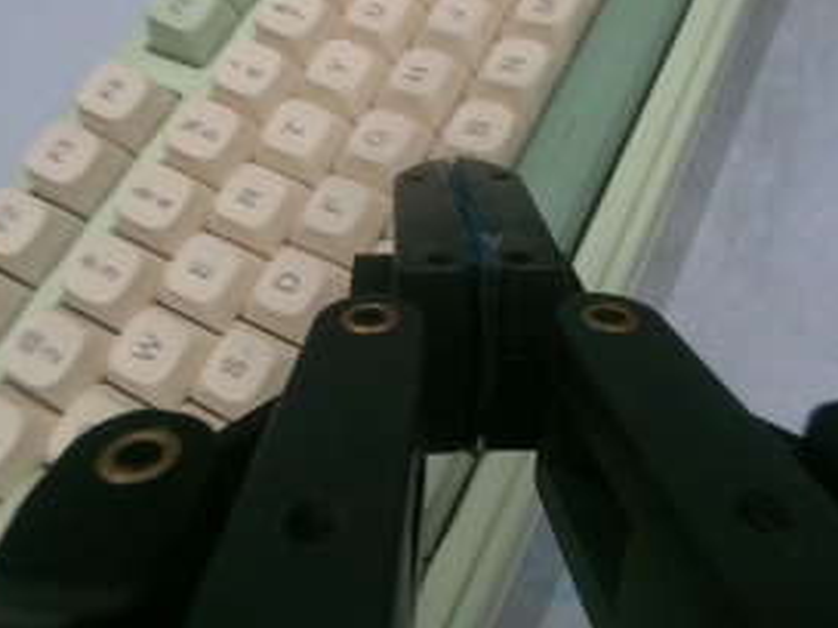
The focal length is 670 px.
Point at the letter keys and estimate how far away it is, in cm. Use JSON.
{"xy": [303, 143], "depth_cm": 14.7}
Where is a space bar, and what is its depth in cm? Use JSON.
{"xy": [602, 93], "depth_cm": 14.1}
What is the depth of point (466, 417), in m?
0.09
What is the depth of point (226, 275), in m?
0.14
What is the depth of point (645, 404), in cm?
6.5
